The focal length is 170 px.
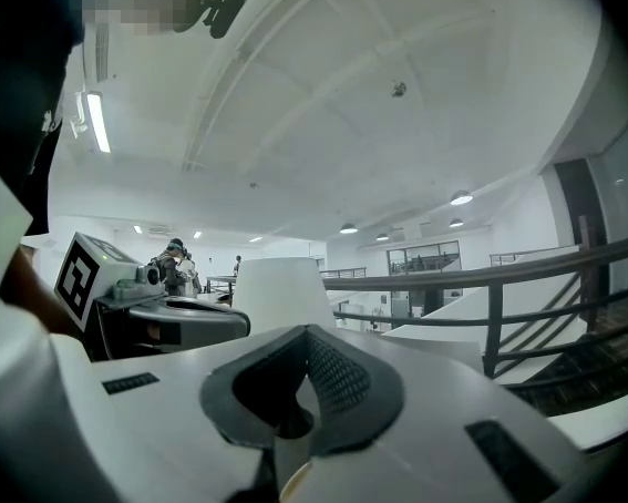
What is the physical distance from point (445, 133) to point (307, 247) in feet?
18.566

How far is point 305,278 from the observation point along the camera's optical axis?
261mm

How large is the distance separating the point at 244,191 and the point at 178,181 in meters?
1.648

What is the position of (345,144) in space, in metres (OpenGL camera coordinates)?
(0.664, 2.226, -3.113)

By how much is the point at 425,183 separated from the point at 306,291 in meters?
5.223

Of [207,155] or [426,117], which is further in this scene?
[207,155]

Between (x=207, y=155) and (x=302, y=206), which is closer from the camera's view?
(x=207, y=155)

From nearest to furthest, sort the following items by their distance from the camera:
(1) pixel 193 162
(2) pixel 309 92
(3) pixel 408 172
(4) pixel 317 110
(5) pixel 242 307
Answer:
1. (5) pixel 242 307
2. (2) pixel 309 92
3. (4) pixel 317 110
4. (1) pixel 193 162
5. (3) pixel 408 172

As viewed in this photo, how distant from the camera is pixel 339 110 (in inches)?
91.42

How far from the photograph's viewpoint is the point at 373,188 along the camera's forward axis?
178.64 inches

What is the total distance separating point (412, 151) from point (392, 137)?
2.070 ft

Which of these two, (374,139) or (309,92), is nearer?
(309,92)

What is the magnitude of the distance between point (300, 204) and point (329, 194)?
3.016ft

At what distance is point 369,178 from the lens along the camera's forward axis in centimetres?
416.5

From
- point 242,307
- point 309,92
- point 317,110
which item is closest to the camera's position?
point 242,307

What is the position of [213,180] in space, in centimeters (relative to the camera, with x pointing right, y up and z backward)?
(-240.2, 170.0, -342.9)

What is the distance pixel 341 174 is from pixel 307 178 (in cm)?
90.0

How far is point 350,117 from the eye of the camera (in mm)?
2475

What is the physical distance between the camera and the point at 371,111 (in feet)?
7.567

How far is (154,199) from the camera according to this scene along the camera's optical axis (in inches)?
124.46

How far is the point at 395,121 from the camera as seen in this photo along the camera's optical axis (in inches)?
96.30

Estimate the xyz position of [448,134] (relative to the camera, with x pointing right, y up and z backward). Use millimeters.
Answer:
(2721, 2306, -2422)

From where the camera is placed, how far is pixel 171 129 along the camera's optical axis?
6.255ft
